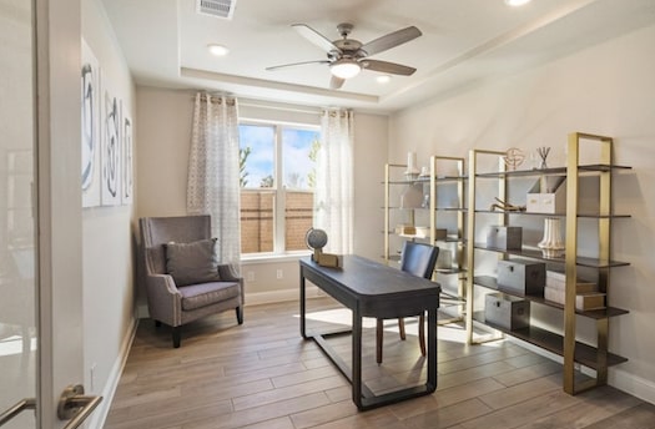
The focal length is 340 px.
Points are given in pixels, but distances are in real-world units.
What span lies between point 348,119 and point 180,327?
3176mm

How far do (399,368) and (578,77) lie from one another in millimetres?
2675

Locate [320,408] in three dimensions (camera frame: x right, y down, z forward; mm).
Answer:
(-52, 1227, 2200)

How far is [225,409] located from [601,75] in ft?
11.6

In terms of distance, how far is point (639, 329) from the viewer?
2.39m

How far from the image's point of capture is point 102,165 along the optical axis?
1966mm

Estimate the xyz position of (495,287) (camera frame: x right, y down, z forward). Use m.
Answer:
(1.46, 0.63, 3.02)

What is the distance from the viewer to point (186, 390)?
7.71 ft

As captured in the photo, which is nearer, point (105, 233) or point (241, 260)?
point (105, 233)

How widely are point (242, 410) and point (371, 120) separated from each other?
385 centimetres

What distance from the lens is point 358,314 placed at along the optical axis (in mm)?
2138

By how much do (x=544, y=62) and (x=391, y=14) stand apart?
60.0 inches

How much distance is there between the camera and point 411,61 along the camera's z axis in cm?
317

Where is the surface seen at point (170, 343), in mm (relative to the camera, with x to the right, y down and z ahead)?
(-1420, 1156, 3044)

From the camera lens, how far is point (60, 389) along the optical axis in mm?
697

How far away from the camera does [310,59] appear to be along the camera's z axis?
3.10m

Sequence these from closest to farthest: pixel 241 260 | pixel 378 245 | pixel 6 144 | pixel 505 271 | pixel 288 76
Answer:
pixel 6 144 → pixel 505 271 → pixel 288 76 → pixel 241 260 → pixel 378 245

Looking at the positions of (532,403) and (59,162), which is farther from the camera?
(532,403)

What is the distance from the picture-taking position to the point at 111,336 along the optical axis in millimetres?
2314

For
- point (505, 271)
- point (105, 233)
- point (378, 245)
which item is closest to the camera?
point (105, 233)

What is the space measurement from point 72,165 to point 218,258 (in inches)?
127

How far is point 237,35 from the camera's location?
8.43ft
